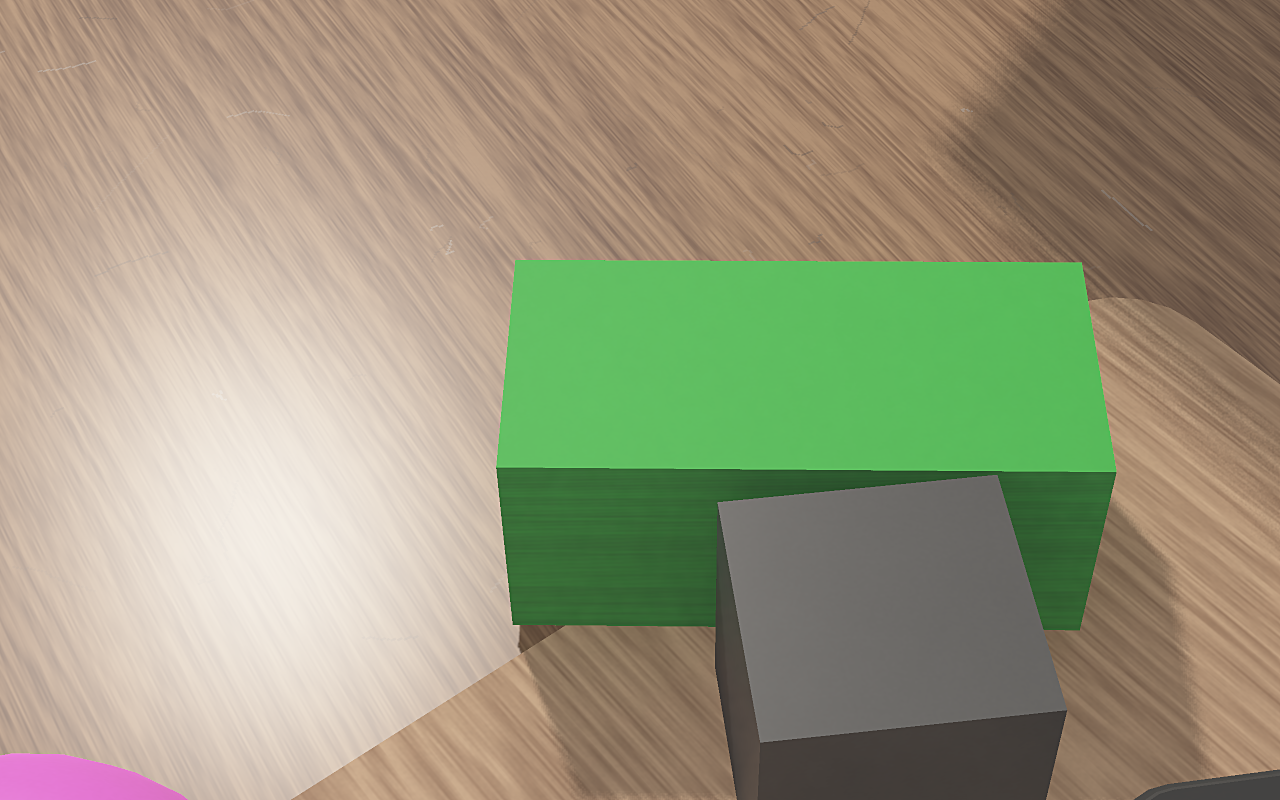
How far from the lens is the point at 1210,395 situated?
0.364 metres

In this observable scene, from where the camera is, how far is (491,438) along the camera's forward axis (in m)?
0.363

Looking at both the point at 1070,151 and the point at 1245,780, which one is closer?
the point at 1245,780

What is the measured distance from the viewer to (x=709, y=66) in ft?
1.412

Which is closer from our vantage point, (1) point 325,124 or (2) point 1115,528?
(2) point 1115,528

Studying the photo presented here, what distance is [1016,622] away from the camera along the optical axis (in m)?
0.282

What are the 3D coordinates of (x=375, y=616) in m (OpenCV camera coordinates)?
(-0.043, 0.035, 0.338)

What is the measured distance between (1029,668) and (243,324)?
17.0 cm

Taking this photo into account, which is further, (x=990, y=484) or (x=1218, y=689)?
(x=1218, y=689)

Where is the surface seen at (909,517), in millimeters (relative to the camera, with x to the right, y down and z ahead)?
(38, 16, 295)

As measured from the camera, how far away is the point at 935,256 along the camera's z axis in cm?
39.2

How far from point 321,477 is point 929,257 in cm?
12.0

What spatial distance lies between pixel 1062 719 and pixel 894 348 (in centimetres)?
6.9

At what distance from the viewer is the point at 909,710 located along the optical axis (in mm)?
273

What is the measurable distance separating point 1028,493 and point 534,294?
0.269 feet

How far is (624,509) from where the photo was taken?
0.311m

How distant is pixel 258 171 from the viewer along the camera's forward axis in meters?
0.411
